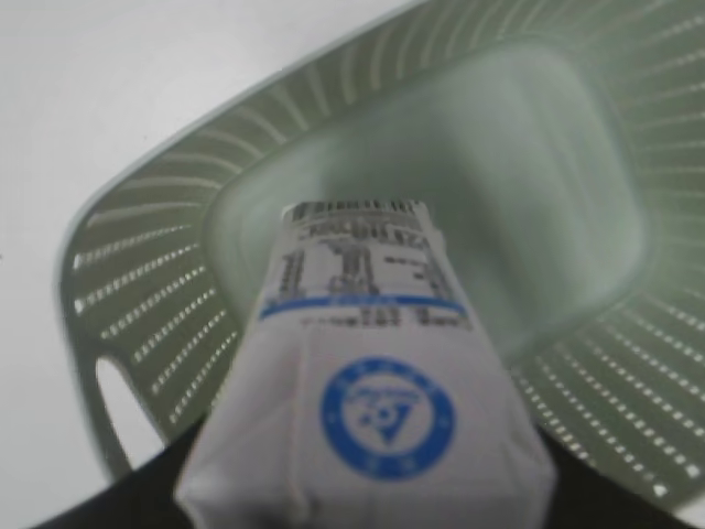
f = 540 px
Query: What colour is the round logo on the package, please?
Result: Blue
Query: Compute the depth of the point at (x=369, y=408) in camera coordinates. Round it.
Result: 6 cm or so.
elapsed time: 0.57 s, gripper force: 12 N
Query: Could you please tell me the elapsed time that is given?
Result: The elapsed time is 0.57 s.
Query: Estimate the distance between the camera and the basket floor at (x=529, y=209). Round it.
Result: I'd estimate 23 cm.
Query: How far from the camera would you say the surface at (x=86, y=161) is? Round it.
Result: It's about 22 cm away.
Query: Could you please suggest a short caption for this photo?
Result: White package above a basket
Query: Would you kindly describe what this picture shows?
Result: A white package with printed text, a blue stripe and a round logo is seen close up over a green plastic basket with slotted sides on a pale surface.
